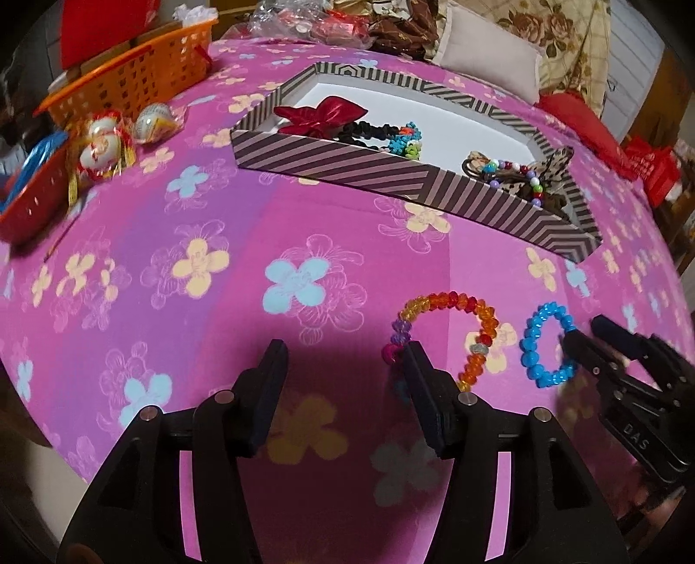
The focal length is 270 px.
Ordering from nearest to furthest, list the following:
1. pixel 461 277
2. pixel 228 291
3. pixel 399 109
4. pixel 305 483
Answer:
pixel 305 483 → pixel 228 291 → pixel 461 277 → pixel 399 109

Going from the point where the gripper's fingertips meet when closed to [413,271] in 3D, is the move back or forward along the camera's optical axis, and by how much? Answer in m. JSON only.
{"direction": "forward", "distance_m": 0.027}

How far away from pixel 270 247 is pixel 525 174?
0.781 feet

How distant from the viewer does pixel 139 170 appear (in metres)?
0.19

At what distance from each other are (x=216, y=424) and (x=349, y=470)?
7.1cm

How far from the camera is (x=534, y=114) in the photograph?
36.3 centimetres

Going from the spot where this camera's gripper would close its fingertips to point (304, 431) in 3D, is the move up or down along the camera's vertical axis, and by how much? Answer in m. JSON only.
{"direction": "down", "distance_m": 0.033}

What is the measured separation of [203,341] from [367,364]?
8.5 centimetres

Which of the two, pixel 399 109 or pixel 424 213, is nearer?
pixel 424 213

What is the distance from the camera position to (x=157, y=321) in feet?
0.41

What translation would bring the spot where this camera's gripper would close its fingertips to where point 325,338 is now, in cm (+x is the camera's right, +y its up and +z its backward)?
(-0.9, 0.7, -0.2)

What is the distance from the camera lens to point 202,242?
0.15m

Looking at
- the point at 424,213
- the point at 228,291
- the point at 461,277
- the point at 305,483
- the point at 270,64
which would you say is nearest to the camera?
the point at 305,483

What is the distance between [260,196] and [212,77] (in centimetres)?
38.2

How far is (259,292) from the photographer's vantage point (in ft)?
0.46

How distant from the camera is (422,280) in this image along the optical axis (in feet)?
0.51

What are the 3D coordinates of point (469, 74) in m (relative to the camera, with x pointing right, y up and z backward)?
(0.406, 0.675, -0.591)

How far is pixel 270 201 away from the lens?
0.18 m

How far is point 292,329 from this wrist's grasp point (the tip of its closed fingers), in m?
0.03

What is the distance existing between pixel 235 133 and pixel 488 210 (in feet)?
0.63

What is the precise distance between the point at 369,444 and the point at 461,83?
0.64 m

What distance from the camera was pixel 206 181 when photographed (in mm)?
182

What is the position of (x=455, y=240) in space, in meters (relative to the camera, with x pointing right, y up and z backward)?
(0.078, 0.031, -0.175)

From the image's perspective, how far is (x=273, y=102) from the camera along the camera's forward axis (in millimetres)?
203

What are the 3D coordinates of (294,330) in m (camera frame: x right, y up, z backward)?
(-0.025, -0.024, -0.133)

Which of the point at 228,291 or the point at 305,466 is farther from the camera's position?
the point at 228,291

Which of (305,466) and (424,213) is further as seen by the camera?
(424,213)
